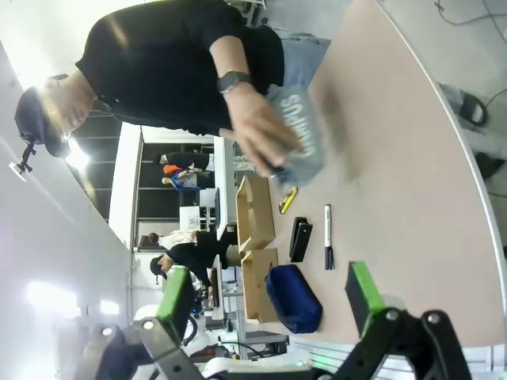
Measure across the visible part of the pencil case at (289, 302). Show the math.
Actual size: about 10.3 cm
Endpoints: (274, 311), (311, 289)
Apparent size = sqrt((311 - 274)^2 + (311 - 289)^2) = 43 px
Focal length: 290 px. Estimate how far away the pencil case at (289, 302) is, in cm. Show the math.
Depth = focal length * actual size / apparent size = 290 * 10.3 / 43 = 69.5 cm
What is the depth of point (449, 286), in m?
0.279
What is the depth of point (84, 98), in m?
0.686
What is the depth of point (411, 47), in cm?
34.0
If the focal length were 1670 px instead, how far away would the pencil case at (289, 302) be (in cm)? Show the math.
Depth = focal length * actual size / apparent size = 1670 * 10.3 / 43 = 400.0 cm
